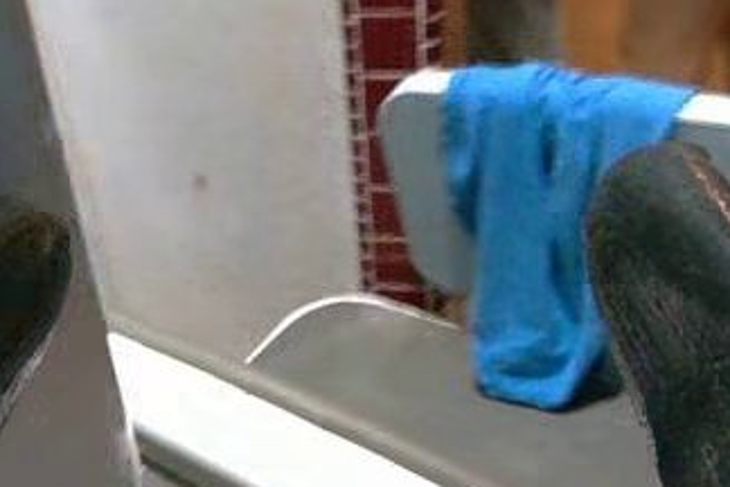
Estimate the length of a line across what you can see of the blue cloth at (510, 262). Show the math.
True size ≈ 21.7 cm
Edge pixels: (473, 372), (576, 73)
Size in pixels = √((576 - 473)² + (372 - 73)²) = 316 px
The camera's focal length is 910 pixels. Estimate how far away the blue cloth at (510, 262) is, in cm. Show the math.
Distance = focal length × true size / size in pixels = 910 × 21.7 / 316 = 62.5 cm
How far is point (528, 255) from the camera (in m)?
0.595
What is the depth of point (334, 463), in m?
0.207
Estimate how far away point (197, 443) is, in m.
0.214
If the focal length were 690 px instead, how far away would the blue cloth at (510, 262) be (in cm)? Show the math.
Distance = focal length × true size / size in pixels = 690 × 21.7 / 316 = 47.4 cm
